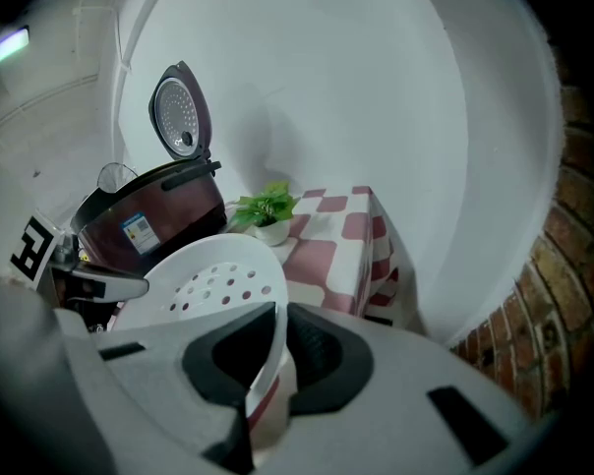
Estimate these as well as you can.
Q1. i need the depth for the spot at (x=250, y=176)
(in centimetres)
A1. 51.3 cm.

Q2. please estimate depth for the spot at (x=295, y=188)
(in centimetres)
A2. 47.2 cm.

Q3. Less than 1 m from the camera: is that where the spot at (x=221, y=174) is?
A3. Yes.

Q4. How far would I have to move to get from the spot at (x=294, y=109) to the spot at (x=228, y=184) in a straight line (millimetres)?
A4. 408 mm.

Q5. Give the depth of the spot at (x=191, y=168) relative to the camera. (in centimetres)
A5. 24.3 cm.

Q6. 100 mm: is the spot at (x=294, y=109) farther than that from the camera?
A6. Yes.

